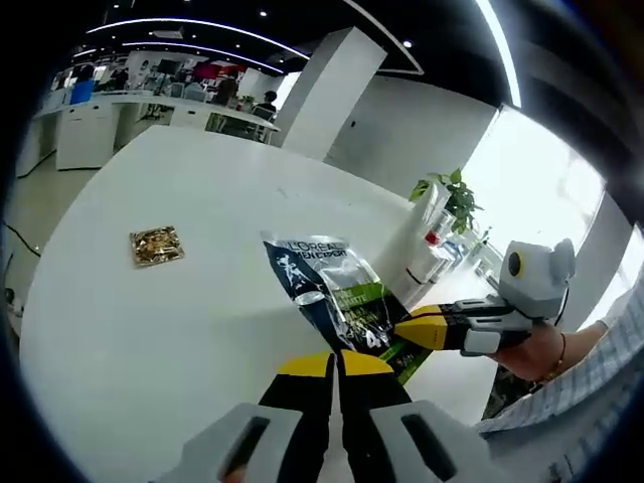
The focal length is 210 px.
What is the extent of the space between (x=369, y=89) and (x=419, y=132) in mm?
1460

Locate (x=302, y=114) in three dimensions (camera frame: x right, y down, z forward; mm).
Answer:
(-363, -1742, 2204)

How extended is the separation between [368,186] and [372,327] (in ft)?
3.691

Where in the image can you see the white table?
[132, 342]

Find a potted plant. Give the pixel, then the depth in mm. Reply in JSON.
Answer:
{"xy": [462, 200], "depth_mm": 936}

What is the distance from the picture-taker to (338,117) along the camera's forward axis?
2.431m

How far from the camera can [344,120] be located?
2.496 metres

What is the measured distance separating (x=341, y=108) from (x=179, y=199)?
2817 mm

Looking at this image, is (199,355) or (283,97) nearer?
(199,355)

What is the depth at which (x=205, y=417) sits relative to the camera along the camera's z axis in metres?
0.096

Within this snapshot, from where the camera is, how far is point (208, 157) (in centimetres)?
44.9

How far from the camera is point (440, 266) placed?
24.0cm

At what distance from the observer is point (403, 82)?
247.0cm

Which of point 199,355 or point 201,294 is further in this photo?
point 201,294

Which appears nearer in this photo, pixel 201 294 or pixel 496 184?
pixel 201 294

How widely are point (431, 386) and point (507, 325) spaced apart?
0.139 meters

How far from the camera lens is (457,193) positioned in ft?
3.073

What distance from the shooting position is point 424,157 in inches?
93.12

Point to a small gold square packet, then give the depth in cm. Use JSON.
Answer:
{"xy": [156, 245], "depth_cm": 18.3}

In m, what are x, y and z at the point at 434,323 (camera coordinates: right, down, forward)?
(0.086, 0.058, 0.156)
